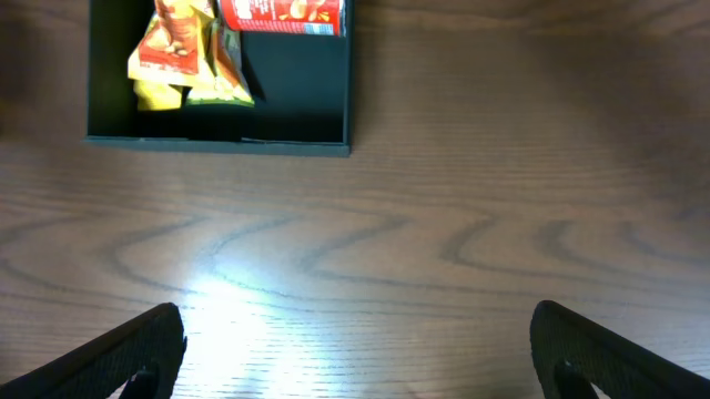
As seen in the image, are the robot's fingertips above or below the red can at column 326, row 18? below
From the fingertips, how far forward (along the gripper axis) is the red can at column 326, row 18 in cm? 25.0 cm
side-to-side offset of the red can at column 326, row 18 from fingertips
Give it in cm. 2.2 cm left
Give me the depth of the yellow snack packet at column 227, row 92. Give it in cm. 31.2 cm
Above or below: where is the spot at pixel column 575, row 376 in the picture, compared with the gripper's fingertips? below
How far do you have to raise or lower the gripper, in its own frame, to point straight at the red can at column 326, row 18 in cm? 8.3 cm up
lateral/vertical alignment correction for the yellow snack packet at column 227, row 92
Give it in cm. 10.9 cm left / 2.5 cm up
